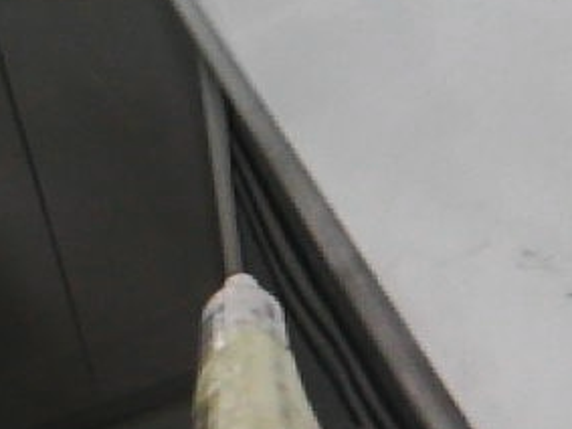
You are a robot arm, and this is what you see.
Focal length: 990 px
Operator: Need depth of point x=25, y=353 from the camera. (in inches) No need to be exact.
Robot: ~50 inches.
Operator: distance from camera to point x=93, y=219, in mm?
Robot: ~1175 millimeters.
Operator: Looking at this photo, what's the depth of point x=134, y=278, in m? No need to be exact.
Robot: ~1.26 meters.
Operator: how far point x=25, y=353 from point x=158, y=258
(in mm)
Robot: ~218 millimeters.
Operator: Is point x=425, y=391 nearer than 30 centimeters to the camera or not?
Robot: No.
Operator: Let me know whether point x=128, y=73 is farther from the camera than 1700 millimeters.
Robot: No.
